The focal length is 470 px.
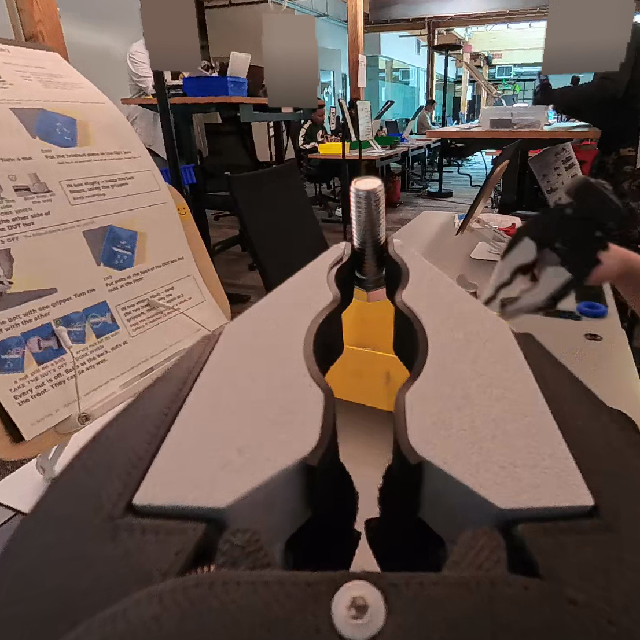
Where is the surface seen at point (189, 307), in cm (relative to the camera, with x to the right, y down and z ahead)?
(-16.6, -2.1, 64.3)

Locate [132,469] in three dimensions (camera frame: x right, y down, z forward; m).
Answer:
(-0.027, 0.022, 0.075)

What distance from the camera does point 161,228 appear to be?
626mm

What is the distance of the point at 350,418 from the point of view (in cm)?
69.7

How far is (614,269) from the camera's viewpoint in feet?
1.61

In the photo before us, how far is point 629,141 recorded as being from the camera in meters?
1.95

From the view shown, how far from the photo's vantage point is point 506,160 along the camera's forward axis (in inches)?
55.54

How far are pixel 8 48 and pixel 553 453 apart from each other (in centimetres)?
73.1

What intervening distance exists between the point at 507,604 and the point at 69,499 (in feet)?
0.19

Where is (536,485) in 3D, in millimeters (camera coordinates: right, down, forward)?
(31, 23, 65)

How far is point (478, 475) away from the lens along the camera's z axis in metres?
0.07

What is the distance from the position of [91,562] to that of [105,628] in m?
0.01

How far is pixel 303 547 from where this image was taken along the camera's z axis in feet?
1.61

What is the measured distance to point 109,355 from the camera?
0.54m

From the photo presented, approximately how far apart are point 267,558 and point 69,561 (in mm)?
25

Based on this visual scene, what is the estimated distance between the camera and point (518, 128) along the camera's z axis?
2.03 meters
